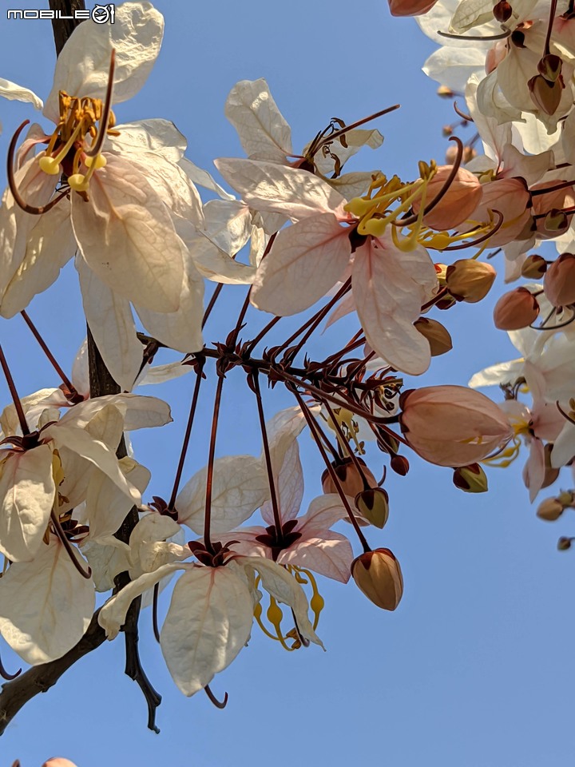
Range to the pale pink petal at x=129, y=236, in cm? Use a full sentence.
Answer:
The distance from the camera to the pale pink petal at x=129, y=236 is 22.0 centimetres.
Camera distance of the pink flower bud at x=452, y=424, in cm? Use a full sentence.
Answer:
The pink flower bud at x=452, y=424 sits 23.7 centimetres from the camera.
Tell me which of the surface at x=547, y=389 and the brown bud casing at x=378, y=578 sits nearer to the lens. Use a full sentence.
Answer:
Of the surface at x=547, y=389 and the brown bud casing at x=378, y=578, the lower depth value goes to the brown bud casing at x=378, y=578.
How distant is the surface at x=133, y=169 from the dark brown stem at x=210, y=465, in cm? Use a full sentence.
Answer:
Between the dark brown stem at x=210, y=465 and the surface at x=133, y=169, the distance is 6.4 centimetres.
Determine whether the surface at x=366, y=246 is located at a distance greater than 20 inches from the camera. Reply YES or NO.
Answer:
NO
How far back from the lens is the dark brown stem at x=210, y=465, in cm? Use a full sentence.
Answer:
From the viewpoint of this photo, the dark brown stem at x=210, y=465 is 25.6 centimetres away.
